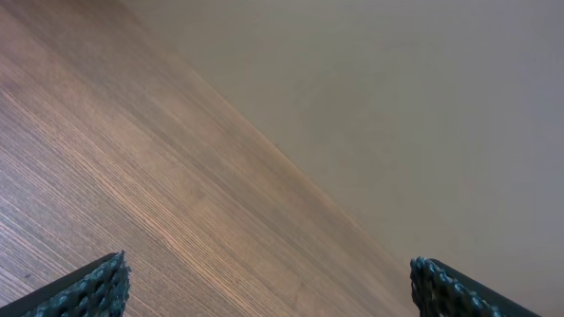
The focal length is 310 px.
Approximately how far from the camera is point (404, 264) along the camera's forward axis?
670 millimetres

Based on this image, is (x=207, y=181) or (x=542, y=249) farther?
(x=542, y=249)

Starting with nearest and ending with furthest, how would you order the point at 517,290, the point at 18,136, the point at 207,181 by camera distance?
1. the point at 18,136
2. the point at 207,181
3. the point at 517,290

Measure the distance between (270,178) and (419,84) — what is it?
309 mm

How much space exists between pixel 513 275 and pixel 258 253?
581mm

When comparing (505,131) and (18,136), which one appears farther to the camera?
(505,131)

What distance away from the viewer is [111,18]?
523 mm

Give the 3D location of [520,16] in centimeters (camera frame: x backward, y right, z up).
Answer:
(-48.3, 37.1, 22.1)

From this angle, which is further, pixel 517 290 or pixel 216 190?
pixel 517 290

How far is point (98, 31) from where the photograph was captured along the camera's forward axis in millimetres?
465

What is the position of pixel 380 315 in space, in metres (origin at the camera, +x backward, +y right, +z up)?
(-0.465, 0.150, -0.240)

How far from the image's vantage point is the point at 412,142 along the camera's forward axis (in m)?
0.58

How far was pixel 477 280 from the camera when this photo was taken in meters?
0.65

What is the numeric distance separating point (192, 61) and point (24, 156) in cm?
40.9

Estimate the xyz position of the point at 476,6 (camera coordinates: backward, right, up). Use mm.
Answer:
(-490, 307, 241)

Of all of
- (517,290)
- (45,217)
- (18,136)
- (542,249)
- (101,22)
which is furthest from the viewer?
(517,290)

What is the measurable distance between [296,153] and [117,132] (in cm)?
36.1

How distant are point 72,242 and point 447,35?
0.58 metres

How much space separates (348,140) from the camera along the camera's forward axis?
60.3 centimetres

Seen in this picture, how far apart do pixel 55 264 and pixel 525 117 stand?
67.4 centimetres

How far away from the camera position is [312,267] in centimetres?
43.0

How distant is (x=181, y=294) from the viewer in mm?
262

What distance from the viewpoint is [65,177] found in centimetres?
26.2
